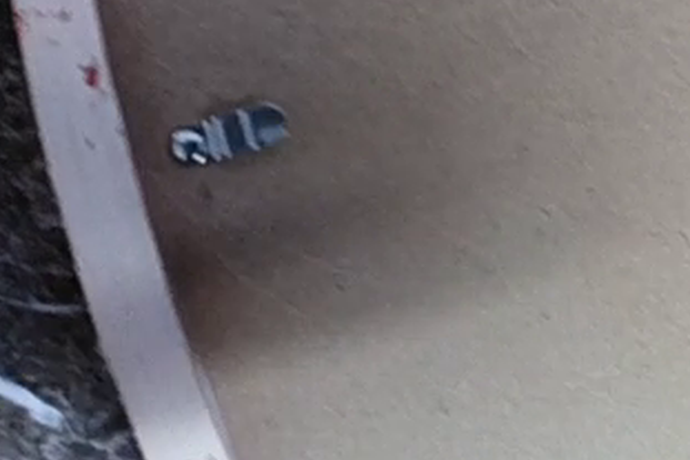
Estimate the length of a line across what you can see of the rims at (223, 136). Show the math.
Physical span ≈ 2.3 cm
Endpoints: (171, 153), (285, 117)
Span in the image = √((285 − 171)² + (153 − 117)²) = 120 px
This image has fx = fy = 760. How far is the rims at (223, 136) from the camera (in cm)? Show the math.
Distance from the camera = focal length × physical span ÷ span in the image = 760 × 2.3 ÷ 120 = 14.6 cm
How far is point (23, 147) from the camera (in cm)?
13.8
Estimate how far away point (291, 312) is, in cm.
14.5
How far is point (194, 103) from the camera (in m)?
0.14
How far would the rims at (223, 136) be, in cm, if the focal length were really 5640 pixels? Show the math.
Distance from the camera = focal length × physical span ÷ span in the image = 5640 × 2.3 ÷ 120 = 108.1 cm
